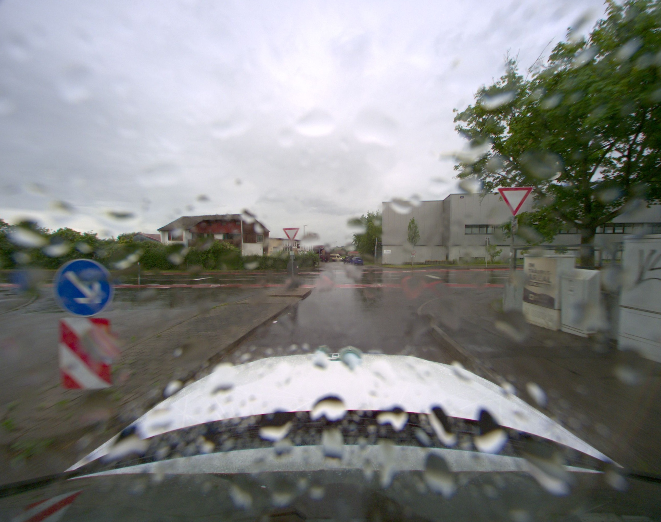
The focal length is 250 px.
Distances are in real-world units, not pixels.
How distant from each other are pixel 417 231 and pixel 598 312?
130 ft

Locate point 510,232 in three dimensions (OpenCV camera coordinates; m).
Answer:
(7.62, -1.16, 10.75)

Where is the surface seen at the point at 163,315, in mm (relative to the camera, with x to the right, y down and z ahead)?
(-1963, 634, 2826)

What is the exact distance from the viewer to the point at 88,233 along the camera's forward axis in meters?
35.7

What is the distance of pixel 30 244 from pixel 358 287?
44.9 metres

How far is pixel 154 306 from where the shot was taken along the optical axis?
280 cm

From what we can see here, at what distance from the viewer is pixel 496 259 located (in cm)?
3552

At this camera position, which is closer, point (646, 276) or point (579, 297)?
point (646, 276)

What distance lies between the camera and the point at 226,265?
30.4 m

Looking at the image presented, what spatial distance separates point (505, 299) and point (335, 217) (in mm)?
8052

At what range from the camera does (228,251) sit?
30632 millimetres

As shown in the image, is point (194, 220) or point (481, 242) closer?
point (481, 242)

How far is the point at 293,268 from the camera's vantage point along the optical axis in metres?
33.3

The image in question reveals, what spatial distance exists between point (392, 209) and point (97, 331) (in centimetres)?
4317

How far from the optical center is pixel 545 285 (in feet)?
15.5

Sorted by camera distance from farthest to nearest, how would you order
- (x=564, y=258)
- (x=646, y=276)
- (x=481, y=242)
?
1. (x=481, y=242)
2. (x=564, y=258)
3. (x=646, y=276)

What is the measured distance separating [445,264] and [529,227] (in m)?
24.1

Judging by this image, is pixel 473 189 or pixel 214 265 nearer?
pixel 473 189

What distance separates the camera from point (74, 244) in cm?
2990

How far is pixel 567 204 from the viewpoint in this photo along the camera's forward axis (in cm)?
813

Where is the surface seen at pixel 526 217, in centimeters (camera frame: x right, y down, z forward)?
(822, -179, 1060)

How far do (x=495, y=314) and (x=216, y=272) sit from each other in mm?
28689

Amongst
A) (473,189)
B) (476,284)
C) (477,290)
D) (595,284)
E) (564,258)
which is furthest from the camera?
(476,284)
